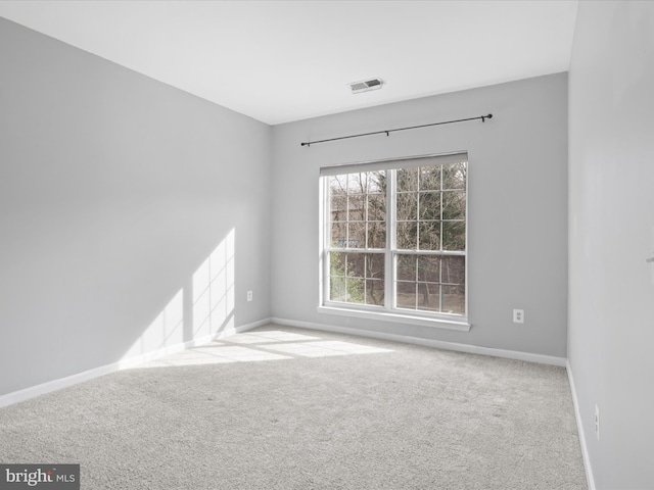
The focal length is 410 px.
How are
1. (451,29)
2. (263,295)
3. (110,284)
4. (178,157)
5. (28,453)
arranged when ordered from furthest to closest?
(263,295) → (178,157) → (110,284) → (451,29) → (28,453)

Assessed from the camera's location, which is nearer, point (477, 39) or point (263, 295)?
point (477, 39)

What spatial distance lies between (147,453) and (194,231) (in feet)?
7.77

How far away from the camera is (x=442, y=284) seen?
4.11 m

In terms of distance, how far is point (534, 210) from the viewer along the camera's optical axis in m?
3.56

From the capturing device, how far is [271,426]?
2.40 meters

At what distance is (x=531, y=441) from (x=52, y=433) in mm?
2678

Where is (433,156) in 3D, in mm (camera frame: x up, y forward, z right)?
(882, 4043, 1065)

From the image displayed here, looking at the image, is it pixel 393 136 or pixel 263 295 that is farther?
pixel 263 295

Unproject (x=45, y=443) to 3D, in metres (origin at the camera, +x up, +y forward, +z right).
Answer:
(-1.07, 2.19, -1.52)

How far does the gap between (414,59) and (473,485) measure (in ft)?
9.66

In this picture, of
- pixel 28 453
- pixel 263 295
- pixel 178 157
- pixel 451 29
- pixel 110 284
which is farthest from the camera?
pixel 263 295

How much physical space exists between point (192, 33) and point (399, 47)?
1.50 meters

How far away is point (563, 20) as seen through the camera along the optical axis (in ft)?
8.85

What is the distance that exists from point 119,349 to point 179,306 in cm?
69

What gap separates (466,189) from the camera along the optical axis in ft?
12.9

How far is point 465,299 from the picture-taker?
156 inches

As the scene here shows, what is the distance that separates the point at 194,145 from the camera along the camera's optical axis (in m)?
4.05

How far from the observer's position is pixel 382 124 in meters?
4.32

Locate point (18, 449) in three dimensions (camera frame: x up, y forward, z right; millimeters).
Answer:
(-1068, 2113, -1606)

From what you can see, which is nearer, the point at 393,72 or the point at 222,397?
the point at 222,397

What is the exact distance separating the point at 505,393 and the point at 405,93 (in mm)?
2831

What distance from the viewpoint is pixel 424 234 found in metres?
4.21
